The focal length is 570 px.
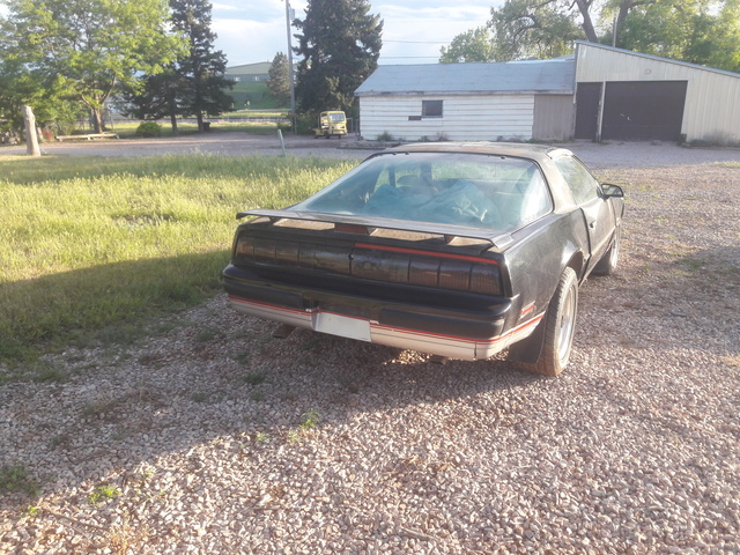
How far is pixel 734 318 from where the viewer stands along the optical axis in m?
4.62

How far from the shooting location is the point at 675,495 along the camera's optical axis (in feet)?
8.14

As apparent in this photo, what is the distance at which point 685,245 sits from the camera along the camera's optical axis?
7.08 metres

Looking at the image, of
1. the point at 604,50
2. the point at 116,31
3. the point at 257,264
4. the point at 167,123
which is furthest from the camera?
the point at 167,123

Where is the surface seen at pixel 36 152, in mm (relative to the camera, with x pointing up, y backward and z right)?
(4692, -21234, -12475)

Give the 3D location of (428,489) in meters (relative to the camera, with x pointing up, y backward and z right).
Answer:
(-0.95, -2.55, 0.26)

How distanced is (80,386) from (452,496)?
2352mm

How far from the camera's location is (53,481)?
8.38 feet

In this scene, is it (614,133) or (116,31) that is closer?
(614,133)

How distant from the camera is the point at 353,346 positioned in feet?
13.3

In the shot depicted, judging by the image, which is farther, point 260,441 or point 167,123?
point 167,123

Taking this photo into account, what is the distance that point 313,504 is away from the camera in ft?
8.05

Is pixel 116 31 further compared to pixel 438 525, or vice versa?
pixel 116 31

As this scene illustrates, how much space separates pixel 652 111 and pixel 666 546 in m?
26.5

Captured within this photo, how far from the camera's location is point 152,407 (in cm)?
323

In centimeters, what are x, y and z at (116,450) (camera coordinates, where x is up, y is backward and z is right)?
(-86, -281, -126)

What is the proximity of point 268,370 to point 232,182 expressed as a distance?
7857 millimetres

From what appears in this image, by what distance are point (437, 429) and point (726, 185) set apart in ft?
40.5

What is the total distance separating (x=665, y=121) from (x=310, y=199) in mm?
25407

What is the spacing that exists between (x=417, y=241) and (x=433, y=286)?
0.83ft

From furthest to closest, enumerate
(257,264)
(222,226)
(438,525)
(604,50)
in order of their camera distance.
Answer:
1. (604,50)
2. (222,226)
3. (257,264)
4. (438,525)

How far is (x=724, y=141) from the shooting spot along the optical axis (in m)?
23.5

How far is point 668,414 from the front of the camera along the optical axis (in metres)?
3.15
